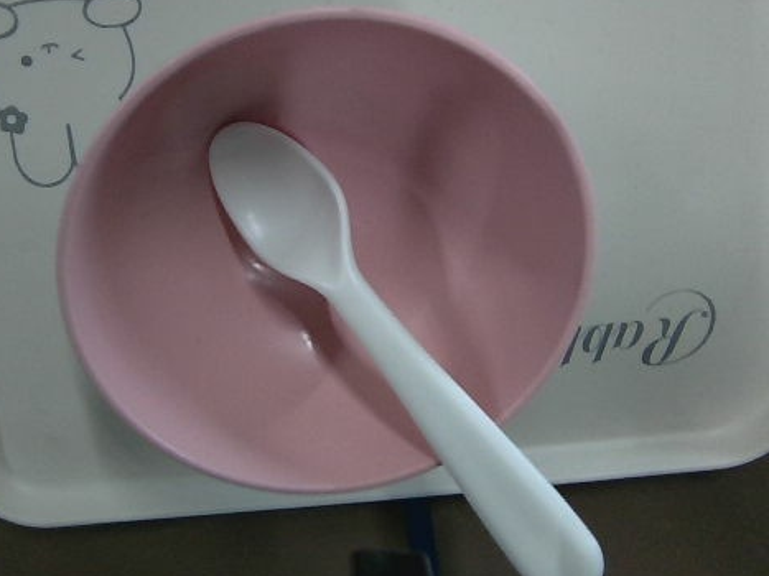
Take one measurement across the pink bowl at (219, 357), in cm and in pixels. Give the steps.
True size ≈ 13.6 cm
Edges: (104, 392), (548, 106)
Apparent size = √((548 − 104)² + (392 − 106)²) = 528 px
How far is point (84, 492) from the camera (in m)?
0.282
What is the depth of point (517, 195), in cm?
21.7
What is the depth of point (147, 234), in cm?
21.6
